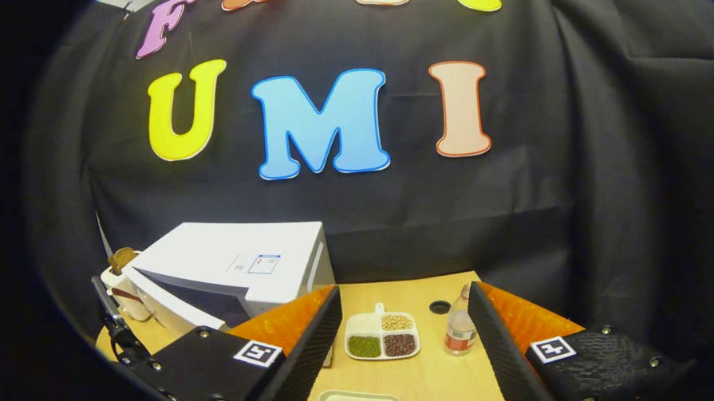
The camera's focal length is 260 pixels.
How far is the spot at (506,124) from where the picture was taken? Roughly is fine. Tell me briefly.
About 22 inches from the camera.

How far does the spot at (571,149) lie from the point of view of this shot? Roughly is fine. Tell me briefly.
The spot at (571,149) sits about 21 inches away.

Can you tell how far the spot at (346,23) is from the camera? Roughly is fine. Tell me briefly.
20 inches.

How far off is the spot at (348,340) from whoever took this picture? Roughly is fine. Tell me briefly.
The spot at (348,340) sits about 19 inches away.

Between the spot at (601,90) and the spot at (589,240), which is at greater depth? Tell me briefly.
Farther: the spot at (589,240)

